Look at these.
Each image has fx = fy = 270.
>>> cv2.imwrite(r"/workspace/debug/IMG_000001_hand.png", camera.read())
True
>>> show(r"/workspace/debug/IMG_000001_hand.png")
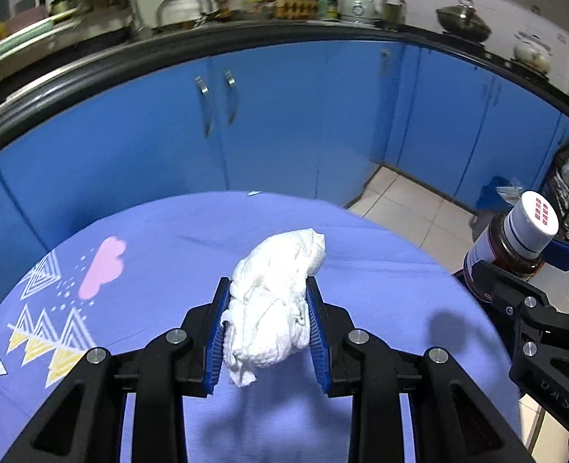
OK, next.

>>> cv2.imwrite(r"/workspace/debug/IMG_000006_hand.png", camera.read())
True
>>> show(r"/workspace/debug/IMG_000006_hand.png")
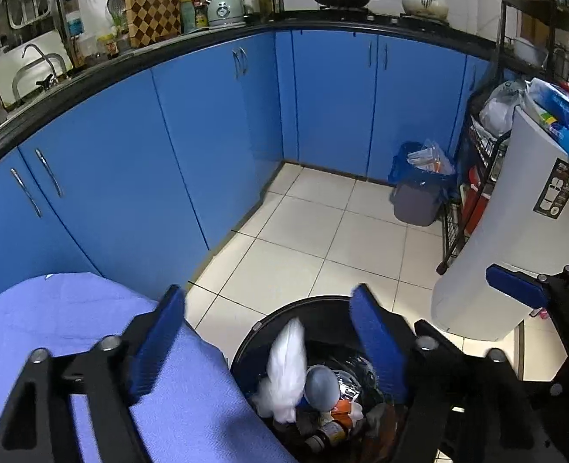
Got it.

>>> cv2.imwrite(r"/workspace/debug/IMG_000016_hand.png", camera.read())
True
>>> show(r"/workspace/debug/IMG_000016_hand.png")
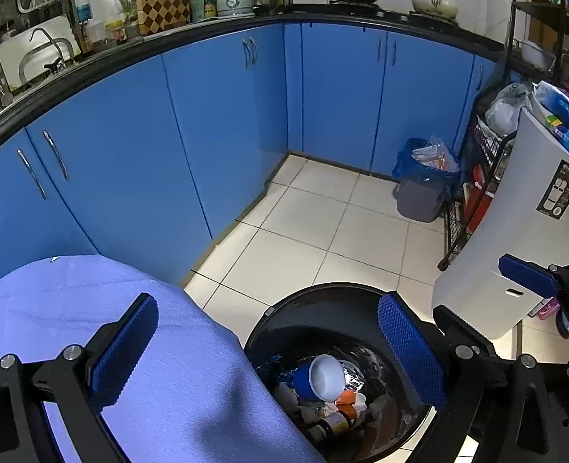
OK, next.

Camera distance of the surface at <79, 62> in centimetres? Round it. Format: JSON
{"result_cm": 58}
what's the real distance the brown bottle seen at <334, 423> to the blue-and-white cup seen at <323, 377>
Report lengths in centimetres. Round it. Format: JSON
{"result_cm": 9}
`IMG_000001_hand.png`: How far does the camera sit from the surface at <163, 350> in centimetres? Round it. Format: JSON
{"result_cm": 7}
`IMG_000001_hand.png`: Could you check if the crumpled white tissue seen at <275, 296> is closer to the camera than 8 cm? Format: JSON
{"result": false}
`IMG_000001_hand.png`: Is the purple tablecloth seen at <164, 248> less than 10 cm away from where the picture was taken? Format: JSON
{"result": false}
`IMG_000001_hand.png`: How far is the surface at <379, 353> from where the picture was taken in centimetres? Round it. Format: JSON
{"result_cm": 7}
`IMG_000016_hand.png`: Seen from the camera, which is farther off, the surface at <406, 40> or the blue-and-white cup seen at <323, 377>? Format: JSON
{"result": "surface at <406, 40>"}
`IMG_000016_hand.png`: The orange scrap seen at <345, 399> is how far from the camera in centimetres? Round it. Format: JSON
{"result_cm": 39}
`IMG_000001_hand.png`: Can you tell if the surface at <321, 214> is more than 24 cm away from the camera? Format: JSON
{"result": true}
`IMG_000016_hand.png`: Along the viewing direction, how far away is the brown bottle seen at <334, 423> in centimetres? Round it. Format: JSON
{"result_cm": 34}
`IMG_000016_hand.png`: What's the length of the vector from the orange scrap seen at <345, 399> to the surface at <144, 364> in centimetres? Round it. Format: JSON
{"result_cm": 35}
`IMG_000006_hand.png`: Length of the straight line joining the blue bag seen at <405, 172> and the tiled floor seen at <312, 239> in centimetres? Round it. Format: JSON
{"result_cm": 47}
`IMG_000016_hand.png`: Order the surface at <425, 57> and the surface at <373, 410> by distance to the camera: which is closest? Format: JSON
{"result": "surface at <373, 410>"}
